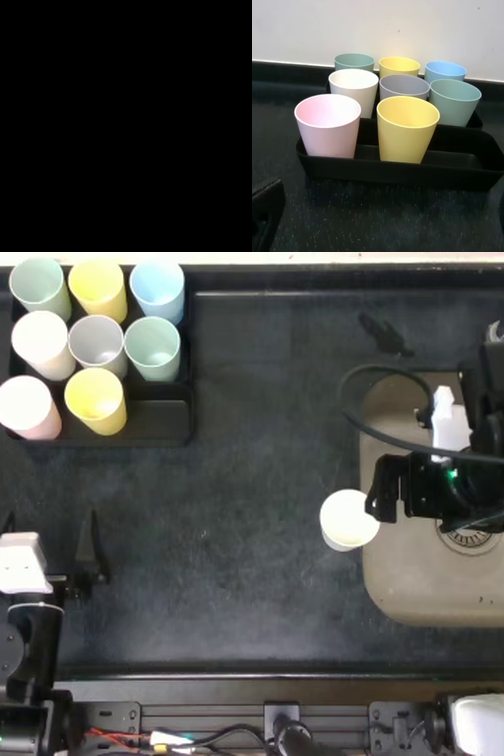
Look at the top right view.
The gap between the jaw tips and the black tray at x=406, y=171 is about 184 mm.
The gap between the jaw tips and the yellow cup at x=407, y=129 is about 161 mm.
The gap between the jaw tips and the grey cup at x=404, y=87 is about 303 mm.
